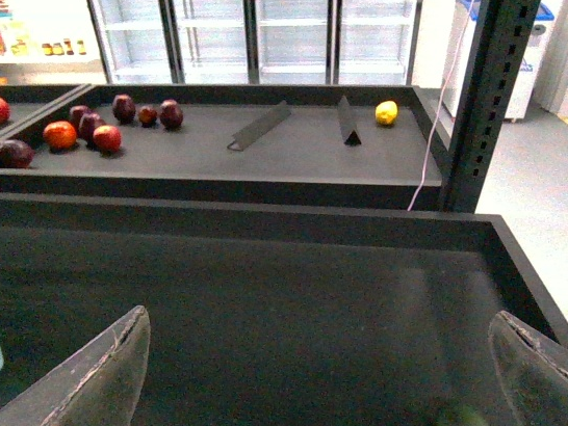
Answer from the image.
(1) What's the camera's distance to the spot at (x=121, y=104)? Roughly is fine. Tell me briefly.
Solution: Around 54 inches.
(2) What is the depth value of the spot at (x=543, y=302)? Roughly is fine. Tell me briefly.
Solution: Estimated at 22 inches.
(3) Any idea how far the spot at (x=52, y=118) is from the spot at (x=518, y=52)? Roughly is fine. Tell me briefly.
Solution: Estimated: 50 inches.
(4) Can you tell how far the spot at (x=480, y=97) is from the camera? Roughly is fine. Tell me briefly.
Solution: Its depth is about 26 inches.
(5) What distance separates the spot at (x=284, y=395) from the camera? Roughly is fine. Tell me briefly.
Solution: It's roughly 20 inches from the lens.
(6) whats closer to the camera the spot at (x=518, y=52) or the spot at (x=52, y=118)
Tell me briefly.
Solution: The spot at (x=518, y=52) is the nearer one.
